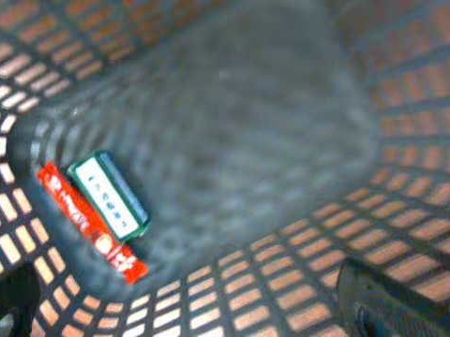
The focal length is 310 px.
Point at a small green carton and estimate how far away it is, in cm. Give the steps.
Pixel: (94, 173)
Edges: (85, 159), (135, 236)
Size in the image = √((135 - 85)² + (236 - 159)²) = 92 px
Physical size ≈ 9.1 cm
Distance = focal length × physical size / size in the image = 310 × 9.1 / 92 = 30.7 cm
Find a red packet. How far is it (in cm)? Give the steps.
Pixel: (86, 219)
Edges: (41, 169), (139, 277)
Size in the image = √((139 - 41)² + (277 - 169)²) = 146 px
Physical size ≈ 15.7 cm
Distance = focal length × physical size / size in the image = 310 × 15.7 / 146 = 33.3 cm
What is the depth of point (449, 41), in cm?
20.0
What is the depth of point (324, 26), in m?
0.304
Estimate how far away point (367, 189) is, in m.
0.298
